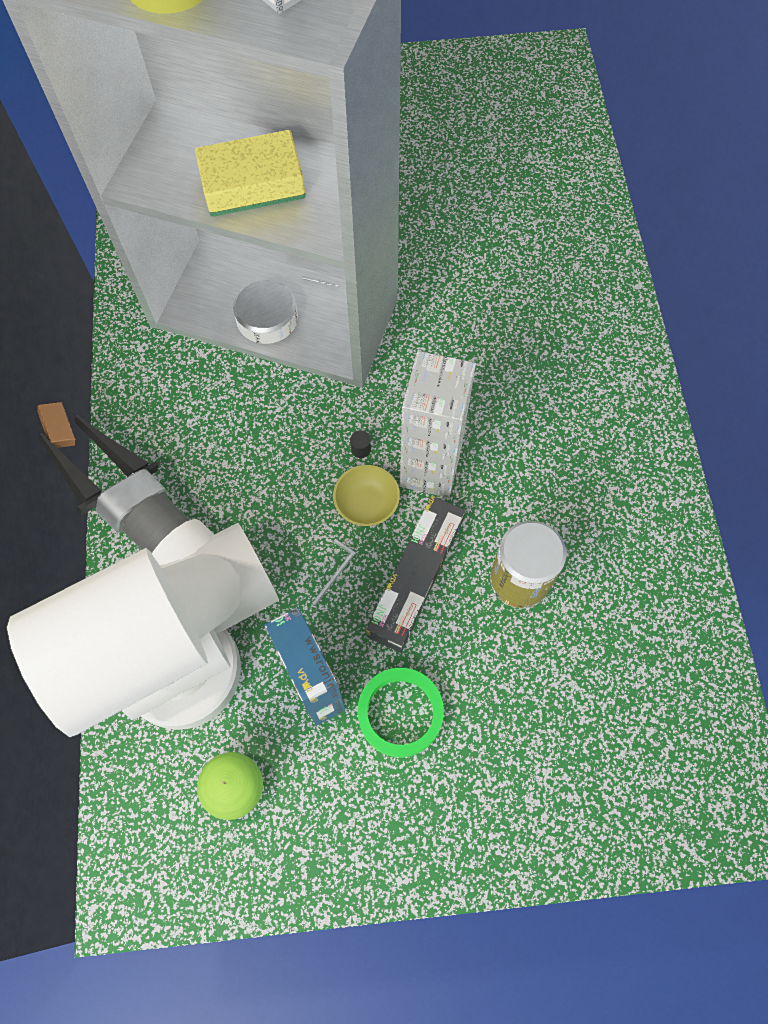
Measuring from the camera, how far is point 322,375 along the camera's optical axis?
1.167 m

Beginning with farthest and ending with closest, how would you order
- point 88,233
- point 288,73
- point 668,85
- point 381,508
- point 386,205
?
1. point 668,85
2. point 88,233
3. point 381,508
4. point 386,205
5. point 288,73

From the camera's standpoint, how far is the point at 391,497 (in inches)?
42.84

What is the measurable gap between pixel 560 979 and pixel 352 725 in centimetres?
82.0

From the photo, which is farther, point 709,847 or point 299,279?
point 299,279

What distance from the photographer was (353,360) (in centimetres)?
110.3

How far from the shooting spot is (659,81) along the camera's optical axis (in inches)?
89.29

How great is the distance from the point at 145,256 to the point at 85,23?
29.9 centimetres

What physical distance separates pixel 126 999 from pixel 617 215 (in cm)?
151.5

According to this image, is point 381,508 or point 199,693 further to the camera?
point 381,508

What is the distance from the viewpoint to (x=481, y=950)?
4.930 feet

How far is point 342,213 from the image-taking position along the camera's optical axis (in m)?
0.852

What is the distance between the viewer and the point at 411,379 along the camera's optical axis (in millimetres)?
923

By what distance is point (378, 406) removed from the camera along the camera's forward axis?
1.151 meters

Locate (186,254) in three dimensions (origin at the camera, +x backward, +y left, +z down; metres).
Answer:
(-1.214, 0.279, -0.364)

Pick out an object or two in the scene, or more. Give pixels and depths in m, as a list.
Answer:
- block (56,424): 1.044 m
- hex key (337,572): 1.058 m

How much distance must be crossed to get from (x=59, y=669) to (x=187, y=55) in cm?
68.9

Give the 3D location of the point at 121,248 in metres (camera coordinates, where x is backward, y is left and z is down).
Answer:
(-1.042, 0.318, -0.320)
